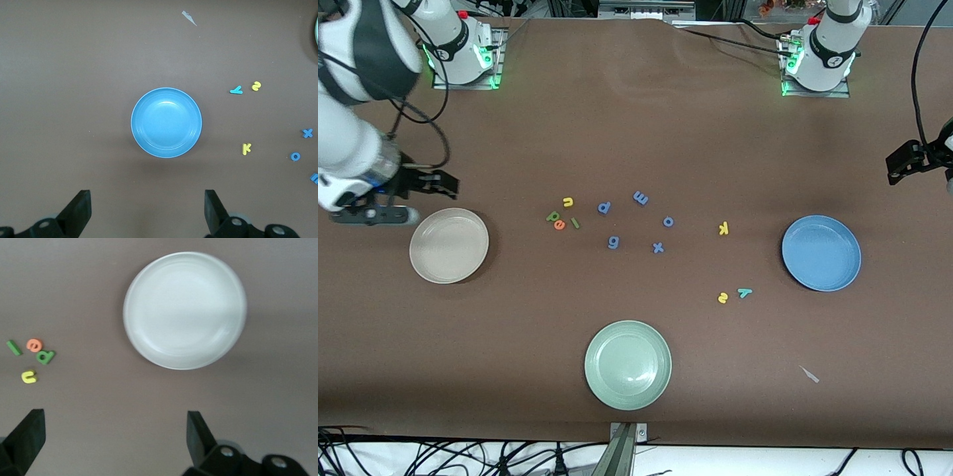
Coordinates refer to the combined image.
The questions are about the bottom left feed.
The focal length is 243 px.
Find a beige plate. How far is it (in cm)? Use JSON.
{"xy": [185, 310], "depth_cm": 42.0}
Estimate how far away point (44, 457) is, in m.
0.511
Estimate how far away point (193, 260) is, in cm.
39.1
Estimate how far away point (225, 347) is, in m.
0.420
